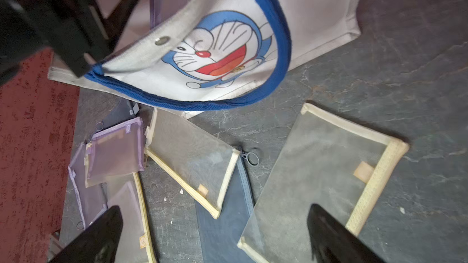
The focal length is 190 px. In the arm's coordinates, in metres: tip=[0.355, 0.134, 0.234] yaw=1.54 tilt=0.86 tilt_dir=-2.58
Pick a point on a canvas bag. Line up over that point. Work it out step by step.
Canvas bag: at (215, 54)
Where the gripper would land: (295, 177)
Offset right in the picture ≈ -0.047 m
Offset up in the picture ≈ 0.132 m
Picture right, in the arm's axes = (cos(yaw), sin(yaw)) = (cos(1.54), sin(1.54)) = (0.031, 1.000)
Picture up, in the arm's axes = (-sin(yaw), cos(yaw)) = (-1.000, 0.031)
Move = offset right * picture right + offset up * picture up = -0.047 * (0.031, 1.000) + 0.132 * (-1.000, 0.031) = (-0.133, -0.043) m
New position = tip + move = (0.355, 0.134) + (-0.133, -0.043) = (0.222, 0.091) m
Distance to move = sqrt((-0.133)^2 + (-0.043)^2) = 0.140 m
Lined up before moving (within 0.02 m)? 0.140 >= 0.02, so no
